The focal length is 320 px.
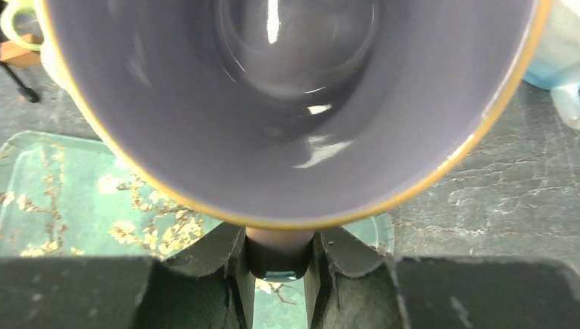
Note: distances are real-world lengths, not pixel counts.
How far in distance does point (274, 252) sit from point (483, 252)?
0.673 ft

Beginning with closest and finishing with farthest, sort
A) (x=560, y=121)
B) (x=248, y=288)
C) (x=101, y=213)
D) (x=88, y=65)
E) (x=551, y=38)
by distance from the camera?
(x=88, y=65) < (x=248, y=288) < (x=551, y=38) < (x=560, y=121) < (x=101, y=213)

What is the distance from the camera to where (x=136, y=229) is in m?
0.318

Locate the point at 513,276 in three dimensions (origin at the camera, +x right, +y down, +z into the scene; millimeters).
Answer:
(23, 12, 33)

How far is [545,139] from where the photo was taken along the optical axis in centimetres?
24.4

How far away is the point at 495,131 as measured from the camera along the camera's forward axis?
0.253 meters

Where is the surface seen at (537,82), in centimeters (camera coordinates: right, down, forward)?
(18.3, -6.0, 24.0)

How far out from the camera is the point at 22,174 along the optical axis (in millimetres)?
373

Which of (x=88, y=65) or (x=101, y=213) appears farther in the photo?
(x=101, y=213)

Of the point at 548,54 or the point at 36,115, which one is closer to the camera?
the point at 548,54

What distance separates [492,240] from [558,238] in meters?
0.042

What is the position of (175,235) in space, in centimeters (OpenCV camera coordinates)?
(-10.9, 6.8, 30.5)

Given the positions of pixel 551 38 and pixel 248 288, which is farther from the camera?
pixel 551 38

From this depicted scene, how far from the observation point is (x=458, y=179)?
0.255m

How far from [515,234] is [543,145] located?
0.071m

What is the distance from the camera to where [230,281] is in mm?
71

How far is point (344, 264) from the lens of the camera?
70 millimetres

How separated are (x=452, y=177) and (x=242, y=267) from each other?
8.57 inches

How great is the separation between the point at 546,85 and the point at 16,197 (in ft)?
1.753

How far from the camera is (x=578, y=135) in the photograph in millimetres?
239

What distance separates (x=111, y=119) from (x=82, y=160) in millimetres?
342

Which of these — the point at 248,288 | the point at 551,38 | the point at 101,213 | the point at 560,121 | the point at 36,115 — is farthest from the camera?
the point at 36,115

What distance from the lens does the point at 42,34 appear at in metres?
0.404
